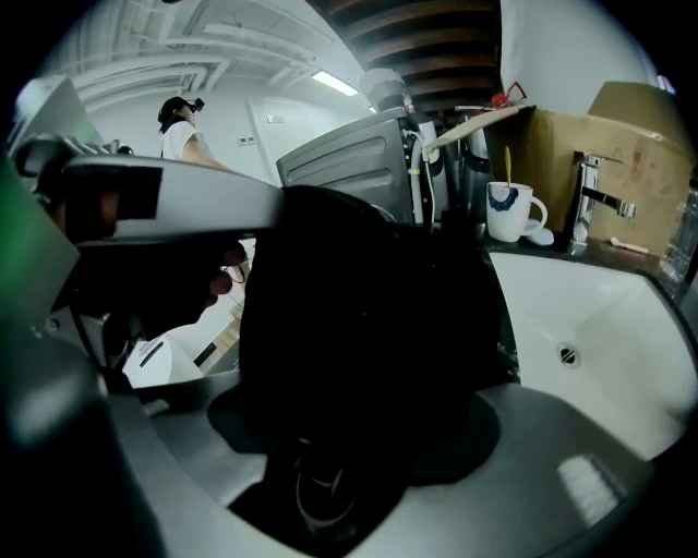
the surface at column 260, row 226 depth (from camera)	7 centimeters
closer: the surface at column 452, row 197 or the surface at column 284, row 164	the surface at column 284, row 164
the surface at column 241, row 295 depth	164 centimeters
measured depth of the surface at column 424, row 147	37 centimeters
